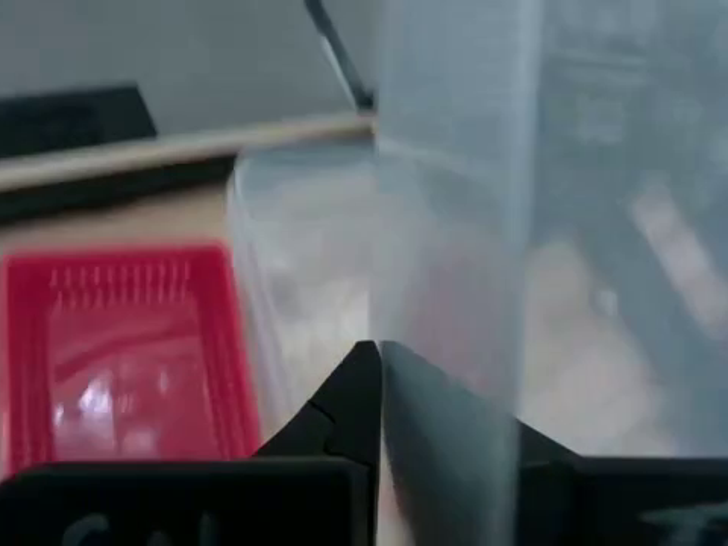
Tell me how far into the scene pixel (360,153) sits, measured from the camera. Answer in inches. approx. 17.4 inches
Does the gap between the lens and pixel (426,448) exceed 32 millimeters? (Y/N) Y
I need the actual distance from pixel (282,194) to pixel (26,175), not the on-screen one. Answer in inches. approx. 7.0 inches
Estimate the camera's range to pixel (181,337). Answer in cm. approx. 31.1 centimeters
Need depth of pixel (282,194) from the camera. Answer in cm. approx. 39.1 centimeters
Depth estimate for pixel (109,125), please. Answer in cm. approx. 63.8 centimeters
